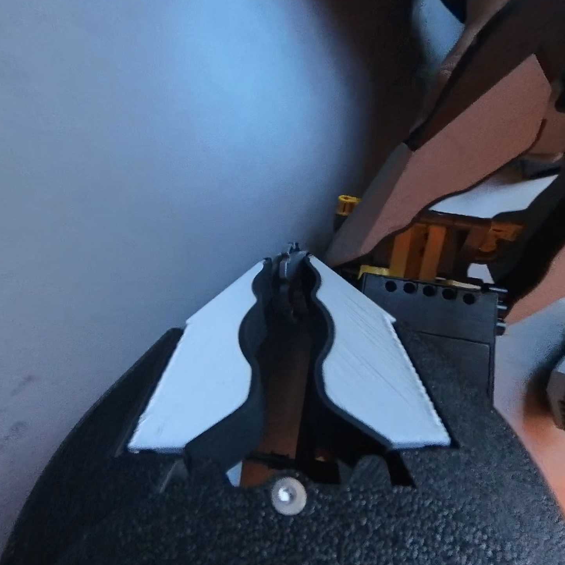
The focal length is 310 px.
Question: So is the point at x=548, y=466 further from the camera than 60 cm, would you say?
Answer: Nope.

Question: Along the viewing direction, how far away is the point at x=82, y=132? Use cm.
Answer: 14.0 cm.

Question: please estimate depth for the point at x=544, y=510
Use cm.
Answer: 5.1 cm.

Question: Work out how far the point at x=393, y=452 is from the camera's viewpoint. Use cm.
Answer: 6.1 cm.

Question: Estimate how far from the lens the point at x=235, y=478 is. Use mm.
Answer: 156 mm.

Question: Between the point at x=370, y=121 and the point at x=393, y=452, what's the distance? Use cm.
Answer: 18.4 cm.

